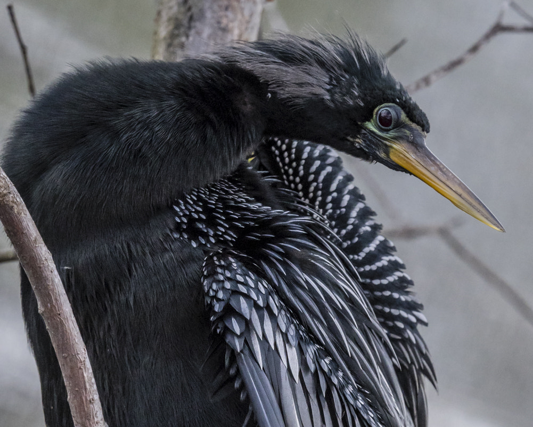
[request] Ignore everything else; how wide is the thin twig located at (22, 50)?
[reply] Something like 0.4 cm.
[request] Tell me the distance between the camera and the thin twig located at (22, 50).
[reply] 54.8 cm.
